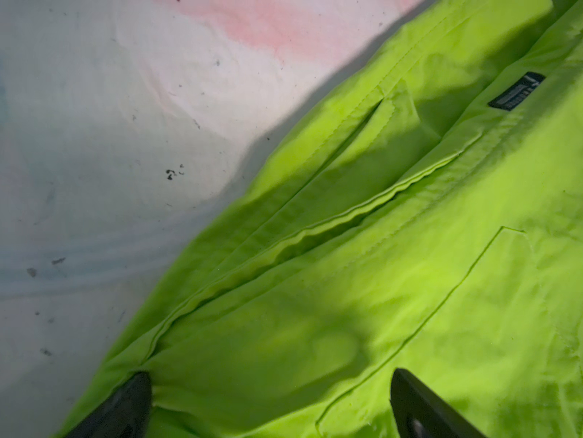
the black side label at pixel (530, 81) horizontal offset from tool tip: 0.15 m right
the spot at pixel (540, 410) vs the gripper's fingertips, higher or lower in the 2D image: lower
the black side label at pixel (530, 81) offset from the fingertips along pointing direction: 0.10 m
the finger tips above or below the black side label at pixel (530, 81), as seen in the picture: below
